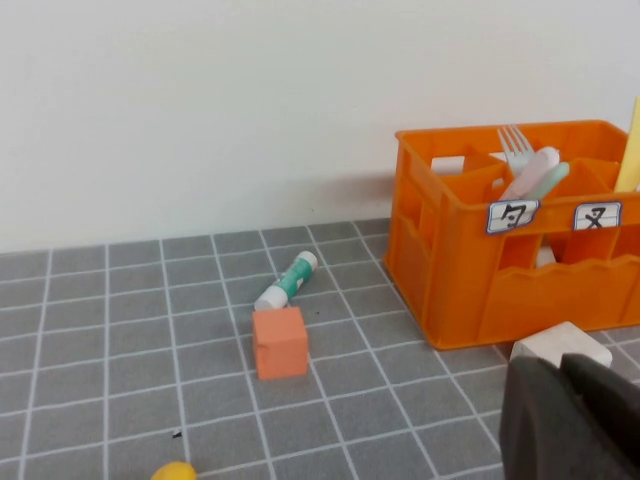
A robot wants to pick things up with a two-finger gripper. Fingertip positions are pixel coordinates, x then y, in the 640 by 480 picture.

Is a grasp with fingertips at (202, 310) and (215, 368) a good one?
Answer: No

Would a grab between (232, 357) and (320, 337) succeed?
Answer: Yes

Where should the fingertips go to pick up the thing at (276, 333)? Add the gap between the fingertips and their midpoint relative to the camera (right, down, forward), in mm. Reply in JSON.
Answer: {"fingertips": [[240, 357], [316, 348]], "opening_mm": 58, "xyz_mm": [-28, 80, 460]}

